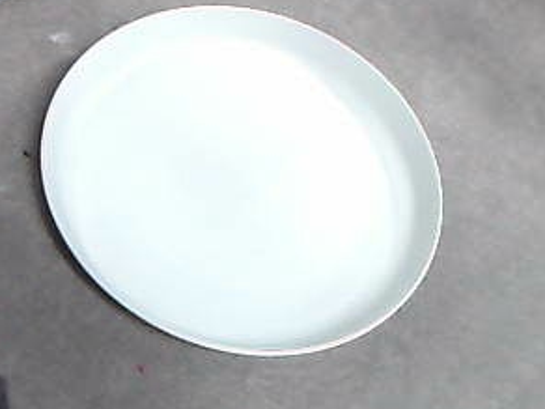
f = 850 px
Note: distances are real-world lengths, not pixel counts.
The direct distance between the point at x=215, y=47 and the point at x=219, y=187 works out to 8 centimetres.
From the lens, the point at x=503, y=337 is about 40 centimetres away.
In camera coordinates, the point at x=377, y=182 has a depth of 42 centimetres.
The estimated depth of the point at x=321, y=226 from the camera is 40 centimetres.
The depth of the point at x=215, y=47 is 44 centimetres.
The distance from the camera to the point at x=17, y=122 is 39 centimetres.
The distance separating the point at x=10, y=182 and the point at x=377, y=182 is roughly 17 centimetres.
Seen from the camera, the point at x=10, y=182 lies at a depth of 38 centimetres.
